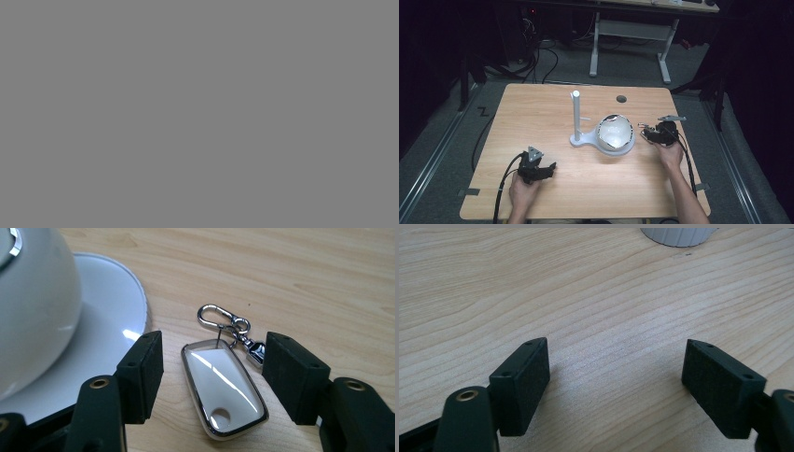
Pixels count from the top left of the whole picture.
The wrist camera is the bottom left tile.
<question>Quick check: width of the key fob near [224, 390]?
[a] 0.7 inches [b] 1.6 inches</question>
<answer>[b]</answer>
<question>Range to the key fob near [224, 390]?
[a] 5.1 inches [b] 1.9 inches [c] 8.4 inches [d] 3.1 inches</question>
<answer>[a]</answer>
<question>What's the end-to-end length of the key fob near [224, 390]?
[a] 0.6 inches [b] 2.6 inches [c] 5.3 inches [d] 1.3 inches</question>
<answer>[b]</answer>
